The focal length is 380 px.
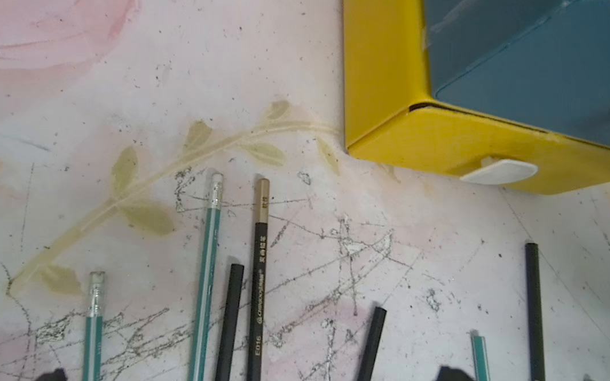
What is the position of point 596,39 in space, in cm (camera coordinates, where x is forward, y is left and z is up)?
(15.5, -10.4, 5.2)

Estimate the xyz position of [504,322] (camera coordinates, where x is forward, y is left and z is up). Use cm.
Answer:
(29.0, -13.3, -8.4)

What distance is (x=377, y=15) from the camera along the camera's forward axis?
239 millimetres

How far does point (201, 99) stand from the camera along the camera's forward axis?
226 millimetres

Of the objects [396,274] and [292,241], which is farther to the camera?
[396,274]

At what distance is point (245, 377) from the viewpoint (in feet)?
0.662

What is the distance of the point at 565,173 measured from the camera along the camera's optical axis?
0.281m

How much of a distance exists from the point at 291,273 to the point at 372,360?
6.5 centimetres

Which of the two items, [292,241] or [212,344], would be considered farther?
[292,241]

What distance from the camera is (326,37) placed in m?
0.282

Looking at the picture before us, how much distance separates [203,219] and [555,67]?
17.5 cm

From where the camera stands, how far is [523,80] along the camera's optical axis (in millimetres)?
180

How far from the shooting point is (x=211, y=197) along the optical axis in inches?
8.34

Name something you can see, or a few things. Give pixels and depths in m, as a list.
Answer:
- yellow lowest drawer (381, 79): 0.226 m

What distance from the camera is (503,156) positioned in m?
0.256

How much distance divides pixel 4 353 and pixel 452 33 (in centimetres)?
24.1

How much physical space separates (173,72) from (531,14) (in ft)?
0.577

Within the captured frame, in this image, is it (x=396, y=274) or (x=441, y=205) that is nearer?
(x=396, y=274)
